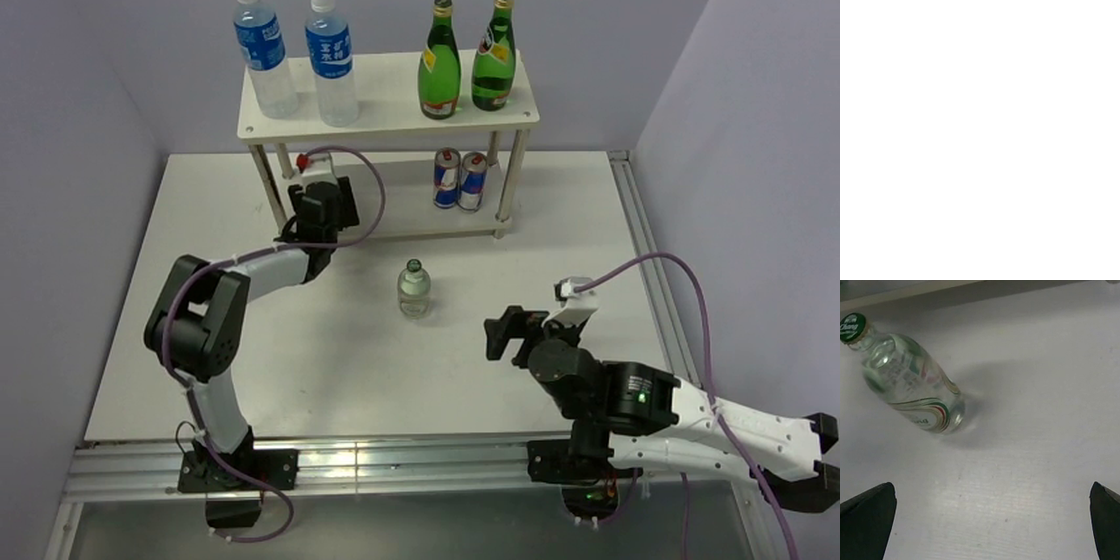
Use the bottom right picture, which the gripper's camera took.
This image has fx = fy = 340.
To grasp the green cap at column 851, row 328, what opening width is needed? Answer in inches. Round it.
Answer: 1 in
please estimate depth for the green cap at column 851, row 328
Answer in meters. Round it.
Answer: 0.27 m
